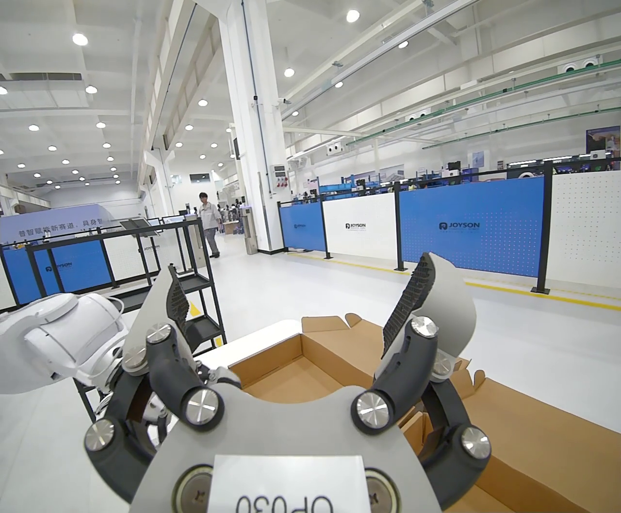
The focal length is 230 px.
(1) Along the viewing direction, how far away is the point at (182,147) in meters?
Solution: The point at (182,147) sits 5.5 m from the camera.
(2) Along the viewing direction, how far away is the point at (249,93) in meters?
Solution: The point at (249,93) sits 3.3 m from the camera.
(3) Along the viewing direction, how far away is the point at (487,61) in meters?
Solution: The point at (487,61) sits 3.6 m from the camera.
